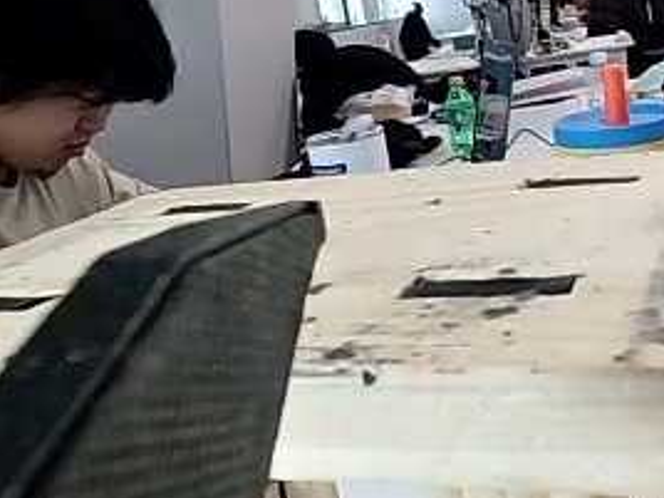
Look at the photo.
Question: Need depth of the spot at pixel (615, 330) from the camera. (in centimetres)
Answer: 12.3 centimetres.

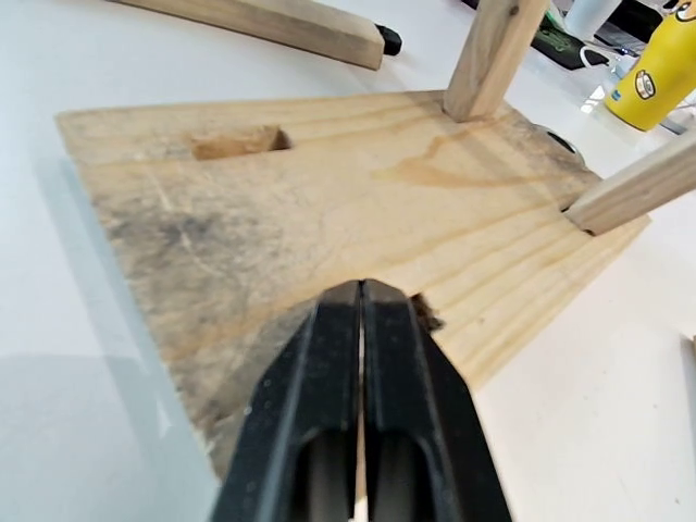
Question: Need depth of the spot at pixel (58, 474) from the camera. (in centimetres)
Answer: 7.6 centimetres.

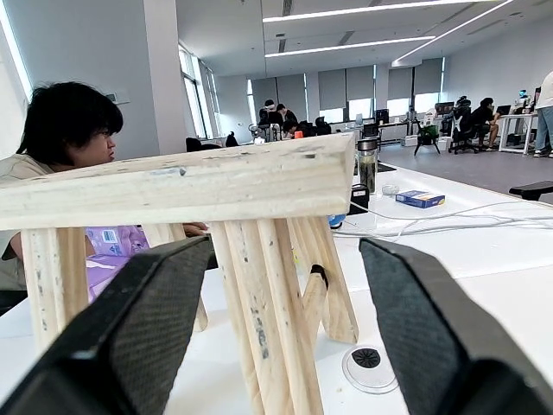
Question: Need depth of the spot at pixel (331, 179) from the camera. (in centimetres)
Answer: 10.2 centimetres.

